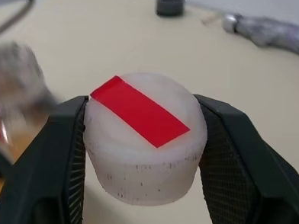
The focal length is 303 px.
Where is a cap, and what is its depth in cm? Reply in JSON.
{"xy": [144, 135], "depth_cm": 8.0}
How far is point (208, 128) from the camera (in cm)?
8.4
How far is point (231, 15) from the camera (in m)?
0.587
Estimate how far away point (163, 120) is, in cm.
8.3
